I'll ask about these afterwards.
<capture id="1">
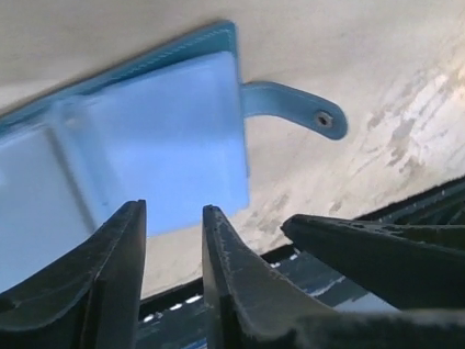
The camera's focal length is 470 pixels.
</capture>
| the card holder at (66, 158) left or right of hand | left |
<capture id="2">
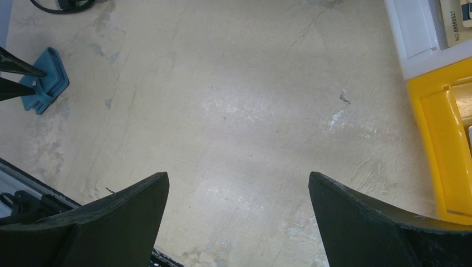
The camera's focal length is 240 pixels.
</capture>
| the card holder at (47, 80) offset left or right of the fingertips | left 333mm |
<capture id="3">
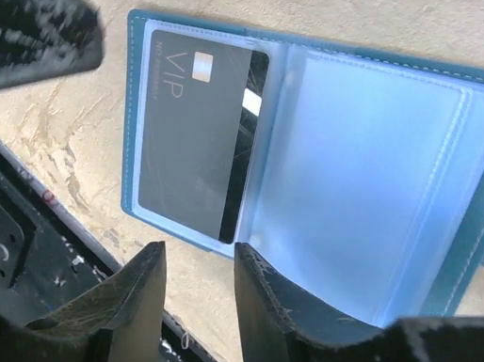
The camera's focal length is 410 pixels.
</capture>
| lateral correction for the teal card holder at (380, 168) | right |
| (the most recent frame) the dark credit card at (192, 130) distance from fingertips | 58mm |
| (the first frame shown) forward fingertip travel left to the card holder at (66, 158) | 36mm |
